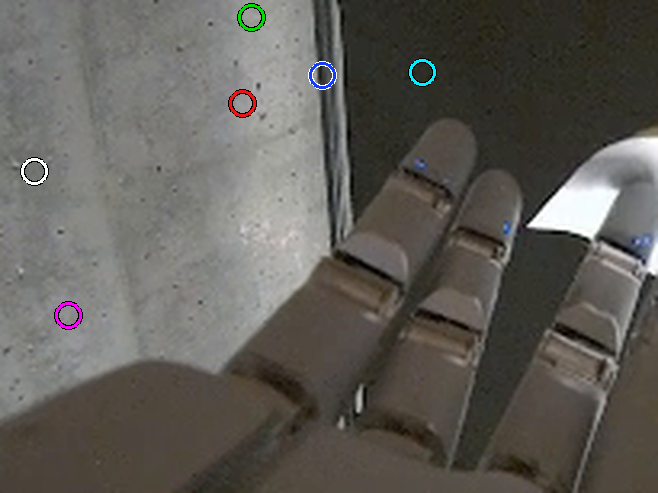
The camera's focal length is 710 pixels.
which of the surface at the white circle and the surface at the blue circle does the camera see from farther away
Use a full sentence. Of the surface at the white circle and the surface at the blue circle, the more distant from the viewpoint is the surface at the blue circle.
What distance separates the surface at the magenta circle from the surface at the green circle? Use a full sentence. The direct distance between the surface at the magenta circle and the surface at the green circle works out to 0.317 m.
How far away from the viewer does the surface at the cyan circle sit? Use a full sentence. The camera is separated from the surface at the cyan circle by 0.720 m.
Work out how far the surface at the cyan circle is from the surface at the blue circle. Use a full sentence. A string stretched from the surface at the cyan circle to the surface at the blue circle would measure 0.122 m.
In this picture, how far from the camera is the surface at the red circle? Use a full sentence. Looking through the camera, the surface at the red circle is about 0.834 m away.
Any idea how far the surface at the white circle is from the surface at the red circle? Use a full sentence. The distance separating the surface at the white circle and the surface at the red circle is roughly 0.223 m.
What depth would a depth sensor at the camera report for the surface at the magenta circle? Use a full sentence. In this image, the depth of the surface at the magenta circle is roughly 0.749 m.
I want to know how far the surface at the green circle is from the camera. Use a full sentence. In camera coordinates, the surface at the green circle has a depth of 0.805 m.
